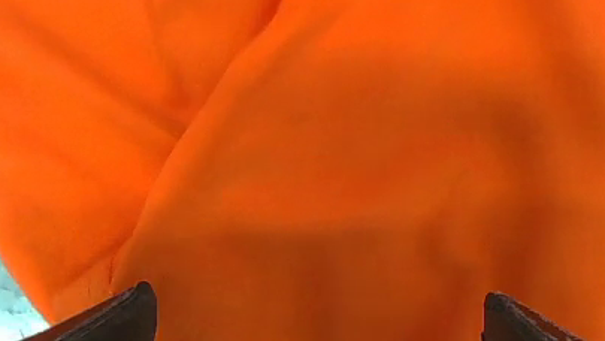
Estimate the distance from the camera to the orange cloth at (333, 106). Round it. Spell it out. eighteen centimetres
